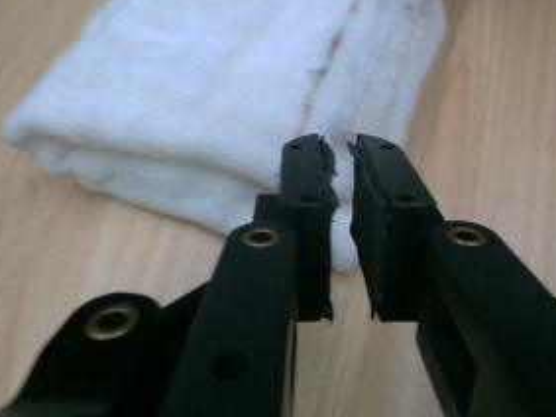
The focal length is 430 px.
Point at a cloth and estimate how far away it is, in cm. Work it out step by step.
Position in the image: (254, 46)
Endpoints: (94, 13), (409, 117)
Span in the image = sqrt((409 - 94)^2 + (117 - 13)^2) = 332 px
Real span ≈ 12.8 cm
Depth = focal length * real span / span in the image = 430 * 12.8 / 332 = 16.6 cm
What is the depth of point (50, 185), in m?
0.173
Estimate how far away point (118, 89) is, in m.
0.150
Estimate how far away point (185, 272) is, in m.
0.150
